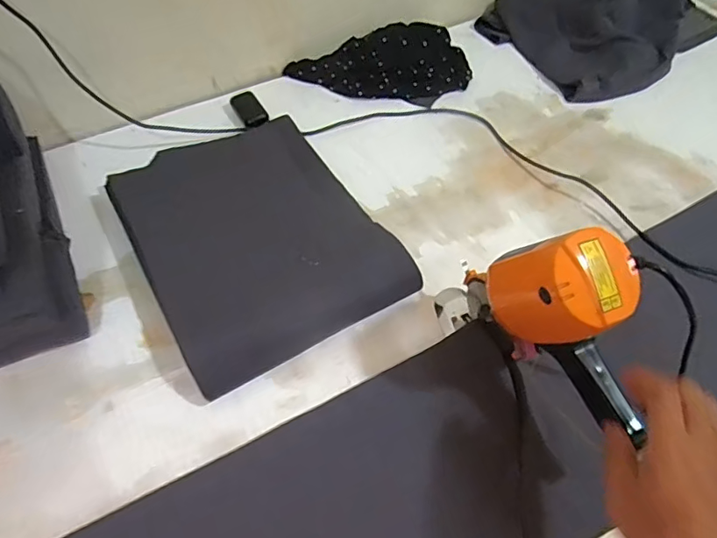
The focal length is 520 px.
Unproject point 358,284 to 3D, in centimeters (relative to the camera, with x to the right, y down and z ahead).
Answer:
(0.1, 1.9, 65.2)

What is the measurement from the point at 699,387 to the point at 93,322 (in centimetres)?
65.0

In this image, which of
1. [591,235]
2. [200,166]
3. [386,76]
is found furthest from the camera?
[386,76]

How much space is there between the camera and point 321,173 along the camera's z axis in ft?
2.523

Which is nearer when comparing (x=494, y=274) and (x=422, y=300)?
(x=494, y=274)

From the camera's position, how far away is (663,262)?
708mm

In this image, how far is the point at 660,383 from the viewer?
0.384 meters

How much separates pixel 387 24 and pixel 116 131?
1.769ft

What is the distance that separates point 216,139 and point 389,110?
0.310m

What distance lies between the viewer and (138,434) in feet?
1.894

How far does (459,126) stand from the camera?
0.898 meters

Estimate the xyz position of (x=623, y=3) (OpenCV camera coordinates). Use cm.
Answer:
(52.7, -52.7, 102.6)

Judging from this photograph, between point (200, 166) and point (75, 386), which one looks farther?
point (200, 166)

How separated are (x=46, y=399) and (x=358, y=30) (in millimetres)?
810

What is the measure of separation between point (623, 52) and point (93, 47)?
906mm

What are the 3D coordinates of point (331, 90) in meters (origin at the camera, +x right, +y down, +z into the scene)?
(-0.048, -0.322, 0.931)

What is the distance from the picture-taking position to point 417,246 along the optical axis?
738mm

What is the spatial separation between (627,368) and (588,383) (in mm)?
70

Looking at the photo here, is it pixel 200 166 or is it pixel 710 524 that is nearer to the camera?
pixel 710 524

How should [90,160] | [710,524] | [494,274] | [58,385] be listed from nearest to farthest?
[710,524] → [494,274] → [58,385] → [90,160]

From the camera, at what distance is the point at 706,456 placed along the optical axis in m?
0.354

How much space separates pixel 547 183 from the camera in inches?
32.26

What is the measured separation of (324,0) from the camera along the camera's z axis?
3.083ft
